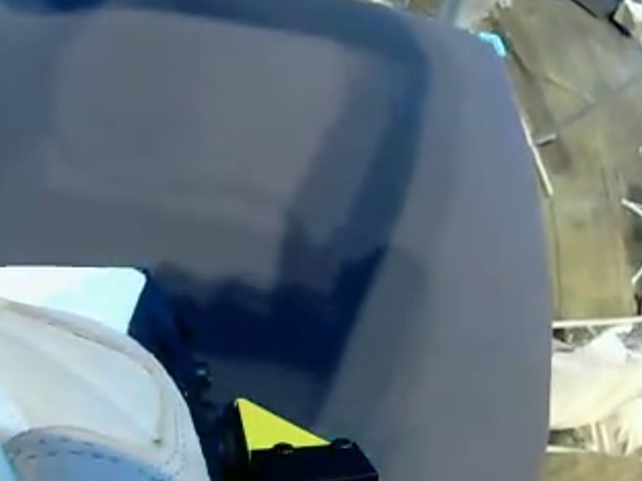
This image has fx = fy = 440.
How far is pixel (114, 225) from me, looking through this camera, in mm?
About 338 millimeters
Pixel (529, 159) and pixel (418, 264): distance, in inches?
About 10.4 inches
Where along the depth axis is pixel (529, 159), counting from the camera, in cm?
About 55.5 centimeters
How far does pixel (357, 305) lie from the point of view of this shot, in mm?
About 406 millimeters
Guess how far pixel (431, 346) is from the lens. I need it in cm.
About 42.8 centimeters
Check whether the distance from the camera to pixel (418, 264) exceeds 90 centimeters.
No
